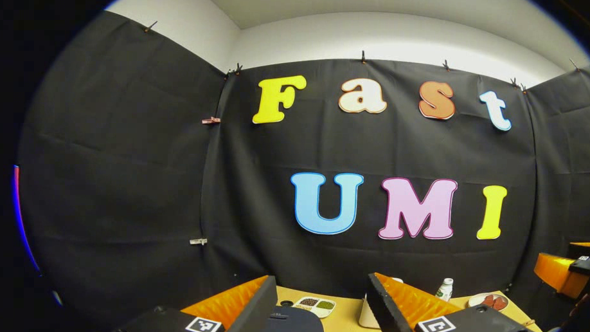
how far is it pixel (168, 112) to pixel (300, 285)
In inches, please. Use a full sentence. Taking depth into account, pixel (168, 112) and pixel (300, 285) are 46.6 inches apart.
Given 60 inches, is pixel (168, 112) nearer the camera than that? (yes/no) Yes.
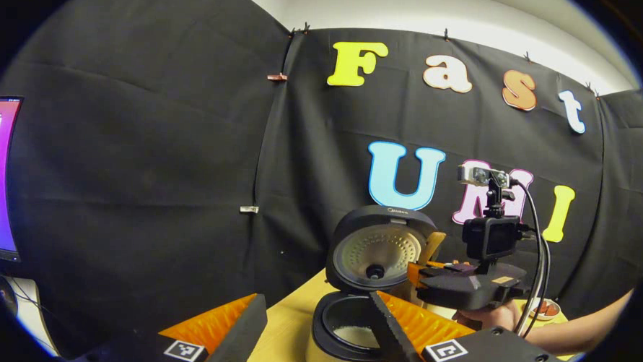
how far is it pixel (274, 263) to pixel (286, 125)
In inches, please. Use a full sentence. Taking depth into account, pixel (274, 263) and pixel (286, 125) are 31.5 inches apart.
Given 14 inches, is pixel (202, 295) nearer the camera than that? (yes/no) No.
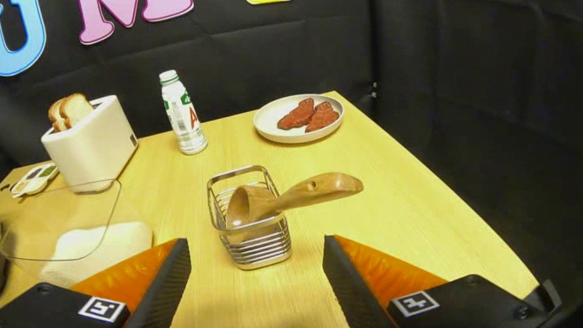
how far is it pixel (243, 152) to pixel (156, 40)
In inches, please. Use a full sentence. Taking depth into account, pixel (243, 152) and pixel (156, 40) are 18.4 inches apart.
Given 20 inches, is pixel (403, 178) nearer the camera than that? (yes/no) Yes.
